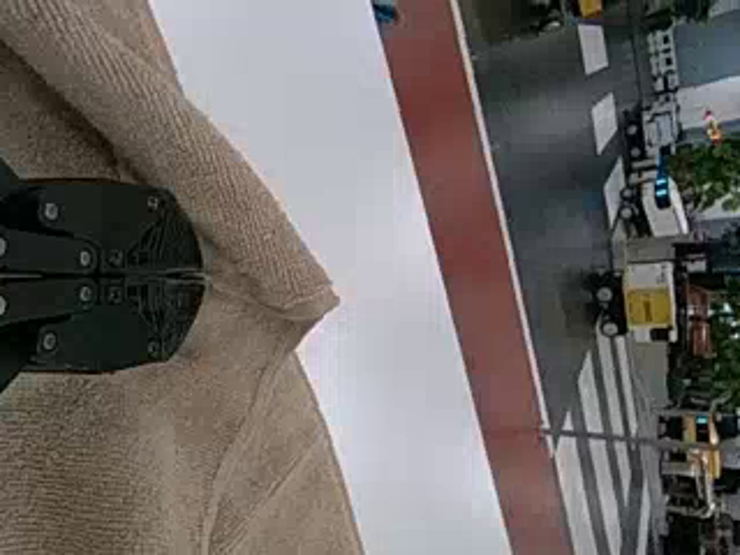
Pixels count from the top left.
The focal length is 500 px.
Query: Which one is closer to the lens, the point at (x=697, y=77) or the towel at pixel (x=262, y=267), in this image?
Result: towel at pixel (x=262, y=267)
Query: Checking: how far is the point at (x=528, y=334) from my camera right now? In meters, please. A rough figure will do.
Result: 3.3
Query: distance camera the point at (x=334, y=227)
In meters, please. A rough figure will do.
Result: 0.3
Query: What's the 3D distance the point at (x=410, y=526) to the towel at pixel (x=262, y=267)? In meters, please. A rough figure will do.
Result: 0.3
Query: Estimate, in the real 3D scene, the distance from the point at (x=697, y=179) to the point at (x=697, y=77). In meters, please. A rough figure will do.
Result: 6.6
Query: What is the depth value of the point at (x=731, y=163)? In meters, please. A rough figure will do.
Result: 7.7
